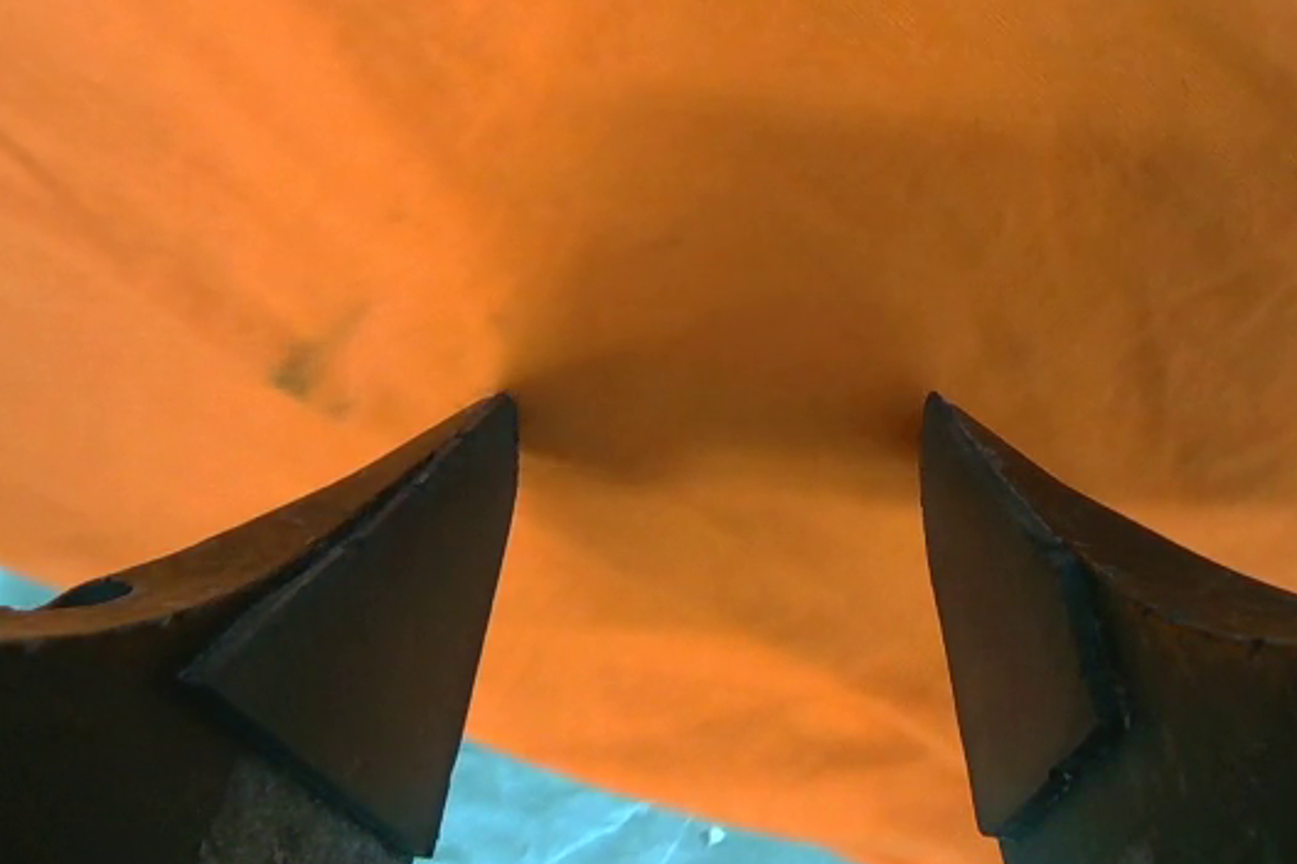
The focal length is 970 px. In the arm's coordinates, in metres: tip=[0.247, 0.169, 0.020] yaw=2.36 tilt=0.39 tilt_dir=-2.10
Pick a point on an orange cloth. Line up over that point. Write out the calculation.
Orange cloth: pixel (719, 87)
Where the gripper would land: (720, 393)
Offset right in the picture ≈ 0.001 m
Offset up in the picture ≈ 0.050 m
Picture right, in the arm's axes = (cos(yaw), sin(yaw)) = (cos(2.36), sin(2.36)) = (-0.710, 0.704)
Picture up, in the arm's axes = (-sin(yaw), cos(yaw)) = (-0.704, -0.710)
Move = offset right × picture right + offset up × picture up = 0.001 × (-0.710, 0.704) + 0.050 × (-0.704, -0.710) = (-0.036, -0.035) m
Target = tip + move = (0.247, 0.169) + (-0.036, -0.035) = (0.211, 0.134) m
Distance to move = √((-0.036)² + (-0.035)²) = 0.050 m
Lined up already (within 0.02 m)? 0.050 ≥ 0.02, so no
